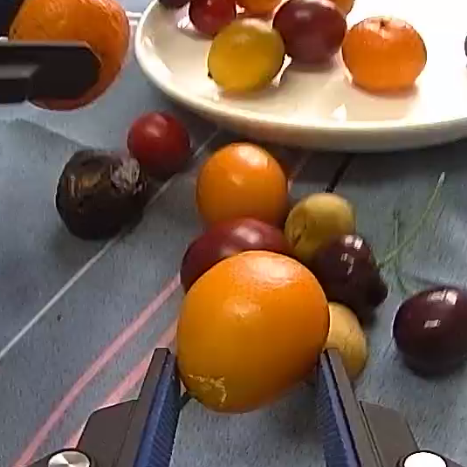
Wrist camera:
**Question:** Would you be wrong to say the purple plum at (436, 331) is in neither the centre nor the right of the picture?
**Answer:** Yes

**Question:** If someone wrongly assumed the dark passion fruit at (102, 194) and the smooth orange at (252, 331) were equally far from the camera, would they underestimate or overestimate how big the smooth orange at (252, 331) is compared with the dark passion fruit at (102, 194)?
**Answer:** Overestimate

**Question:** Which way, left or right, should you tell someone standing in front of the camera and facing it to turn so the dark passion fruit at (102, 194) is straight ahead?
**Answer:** Right

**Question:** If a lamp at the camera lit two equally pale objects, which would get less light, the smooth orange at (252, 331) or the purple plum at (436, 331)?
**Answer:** The purple plum

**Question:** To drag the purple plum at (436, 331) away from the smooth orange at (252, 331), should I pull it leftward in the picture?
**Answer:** No

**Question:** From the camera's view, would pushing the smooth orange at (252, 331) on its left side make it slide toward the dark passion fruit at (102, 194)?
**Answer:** No

